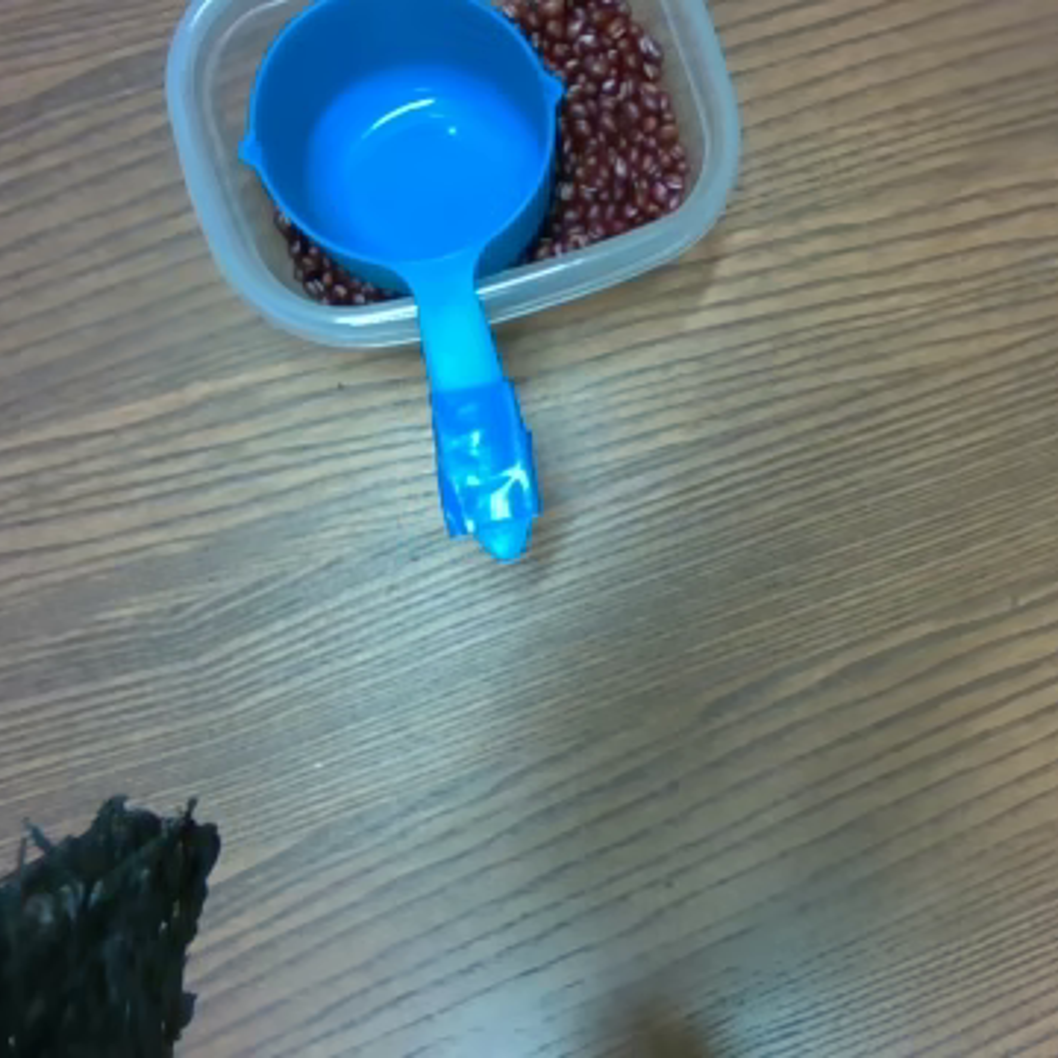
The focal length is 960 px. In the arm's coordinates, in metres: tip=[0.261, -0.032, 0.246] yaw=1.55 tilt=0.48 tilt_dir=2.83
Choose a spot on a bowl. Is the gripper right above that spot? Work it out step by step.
Bowl: pixel (239, 218)
Where the gripper would land: (568, 640)
Offset right in the image ≈ -0.100 m
Offset up in the image ≈ 0.129 m
Image right, in the arm's axes = (cos(yaw), sin(yaw)) = (cos(1.55), sin(1.55)) = (0.021, 1.000)
Image up, in the arm's axes = (-sin(yaw), cos(yaw)) = (-1.000, 0.021)
Move = offset right × image right + offset up × image up = -0.100 × (0.021, 1.000) + 0.129 × (-1.000, 0.021) = (-0.131, -0.097) m
Goal = tip + move = (0.261, -0.032) + (-0.131, -0.097) = (0.130, -0.129) m
Length of the move = √((-0.131)² + (-0.097)²) = 0.163 m
Lined up (within 0.02 m)? 0.163 ≥ 0.02, so no
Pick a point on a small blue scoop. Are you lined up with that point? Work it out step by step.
Small blue scoop: pixel (407, 92)
Where the gripper would land: (568, 640)
Offset right in the image ≈ -0.058 m
Offset up in the image ≈ 0.187 m
Image right, in the arm's axes = (cos(yaw), sin(yaw)) = (cos(1.55), sin(1.55)) = (0.021, 1.000)
Image up, in the arm's axes = (-sin(yaw), cos(yaw)) = (-1.000, 0.021)
Move = offset right × image right + offset up × image up = -0.058 × (0.021, 1.000) + 0.187 × (-1.000, 0.021) = (-0.188, -0.054) m
Goal = tip + move = (0.261, -0.032) + (-0.188, -0.054) = (0.073, -0.086) m
Length of the move = √((-0.188)² + (-0.054)²) = 0.196 m
Lined up (within 0.02 m)? 0.196 ≥ 0.02, so no
